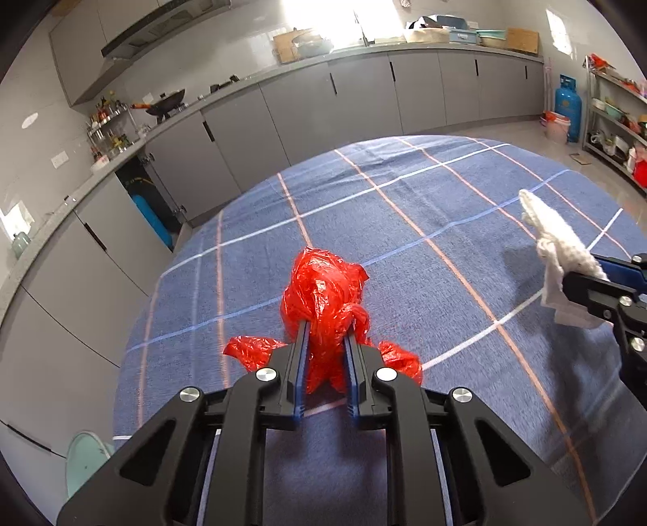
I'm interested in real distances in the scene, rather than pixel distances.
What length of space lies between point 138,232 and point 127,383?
113.7 cm

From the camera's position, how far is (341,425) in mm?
119

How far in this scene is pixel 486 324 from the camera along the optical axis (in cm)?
13.1

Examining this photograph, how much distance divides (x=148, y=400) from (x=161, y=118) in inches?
71.95

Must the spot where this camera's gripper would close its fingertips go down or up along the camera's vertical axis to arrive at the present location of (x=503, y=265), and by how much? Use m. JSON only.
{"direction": "up", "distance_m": 0.035}

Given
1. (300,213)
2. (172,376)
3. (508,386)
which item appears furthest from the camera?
(300,213)

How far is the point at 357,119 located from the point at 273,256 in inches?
62.00

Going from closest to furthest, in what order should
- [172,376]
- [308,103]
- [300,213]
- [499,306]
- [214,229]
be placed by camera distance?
[499,306] < [172,376] < [300,213] < [214,229] < [308,103]

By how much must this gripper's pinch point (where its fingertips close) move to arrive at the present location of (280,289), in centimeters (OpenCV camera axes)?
(-3.5, -1.6, 6.7)

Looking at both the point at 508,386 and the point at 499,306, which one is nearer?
the point at 508,386

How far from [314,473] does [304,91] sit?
163.5cm

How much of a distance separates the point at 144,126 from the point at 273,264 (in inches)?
71.34

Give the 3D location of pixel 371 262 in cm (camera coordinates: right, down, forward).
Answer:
(3.7, -0.3, 19.3)

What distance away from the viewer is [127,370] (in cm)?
16.8

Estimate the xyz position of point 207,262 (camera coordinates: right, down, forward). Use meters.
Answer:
(-0.122, -0.003, 0.242)

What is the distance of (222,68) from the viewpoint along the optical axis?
53.18 inches

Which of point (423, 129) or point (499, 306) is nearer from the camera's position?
point (499, 306)

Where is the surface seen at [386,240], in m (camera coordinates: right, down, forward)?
(0.052, -0.022, 0.204)

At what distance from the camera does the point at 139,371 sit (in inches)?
6.49

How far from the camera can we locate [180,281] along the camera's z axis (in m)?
0.23

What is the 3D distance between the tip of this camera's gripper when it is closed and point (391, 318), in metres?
0.05

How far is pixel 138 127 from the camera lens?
1.40 metres

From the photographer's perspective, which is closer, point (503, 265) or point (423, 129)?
point (503, 265)

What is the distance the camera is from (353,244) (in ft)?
0.69

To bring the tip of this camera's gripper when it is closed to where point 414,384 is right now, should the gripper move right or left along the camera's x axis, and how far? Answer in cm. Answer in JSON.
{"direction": "right", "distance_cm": 3.0}

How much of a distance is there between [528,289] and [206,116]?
5.333ft

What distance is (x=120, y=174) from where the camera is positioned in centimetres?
109.4
